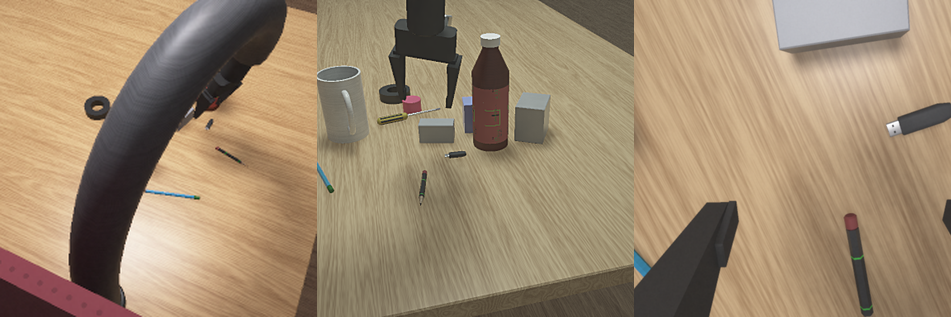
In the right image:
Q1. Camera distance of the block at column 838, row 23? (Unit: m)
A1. 0.154

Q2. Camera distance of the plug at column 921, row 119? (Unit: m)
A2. 0.183

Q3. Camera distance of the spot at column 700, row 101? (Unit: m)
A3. 0.211

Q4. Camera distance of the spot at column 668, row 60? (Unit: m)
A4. 0.209

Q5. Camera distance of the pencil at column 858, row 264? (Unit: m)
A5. 0.210

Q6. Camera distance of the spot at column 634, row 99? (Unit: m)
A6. 0.219

